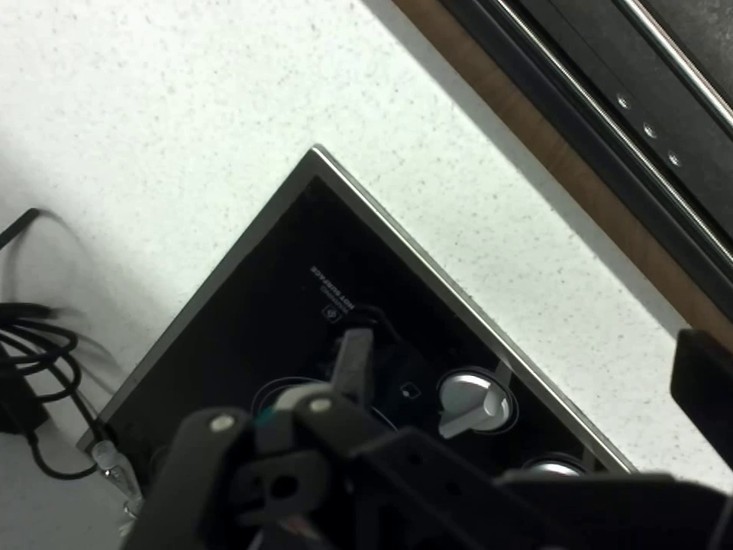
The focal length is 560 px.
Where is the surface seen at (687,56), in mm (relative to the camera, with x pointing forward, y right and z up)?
(431, 258, 176)

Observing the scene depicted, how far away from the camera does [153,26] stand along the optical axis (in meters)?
0.299

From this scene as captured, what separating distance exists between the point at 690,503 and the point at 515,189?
0.607ft

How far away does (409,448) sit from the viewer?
3.68 inches

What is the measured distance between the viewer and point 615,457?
0.305 meters

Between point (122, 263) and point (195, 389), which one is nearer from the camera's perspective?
point (122, 263)

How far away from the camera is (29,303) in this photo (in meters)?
0.491

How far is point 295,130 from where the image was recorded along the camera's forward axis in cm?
29.2

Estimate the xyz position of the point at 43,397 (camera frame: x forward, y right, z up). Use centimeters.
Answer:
(58.0, -31.6, -12.1)

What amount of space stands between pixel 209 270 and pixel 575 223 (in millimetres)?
240

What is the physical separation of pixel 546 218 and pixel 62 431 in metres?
0.581

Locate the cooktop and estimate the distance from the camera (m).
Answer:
(290, 307), 0.358 m

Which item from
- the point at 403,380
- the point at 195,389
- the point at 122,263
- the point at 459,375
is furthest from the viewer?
the point at 195,389

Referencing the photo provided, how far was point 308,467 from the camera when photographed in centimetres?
11.4

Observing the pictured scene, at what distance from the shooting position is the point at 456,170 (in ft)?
0.859

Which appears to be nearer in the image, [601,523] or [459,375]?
[601,523]

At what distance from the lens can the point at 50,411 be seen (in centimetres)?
60.8

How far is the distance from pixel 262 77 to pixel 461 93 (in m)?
0.102
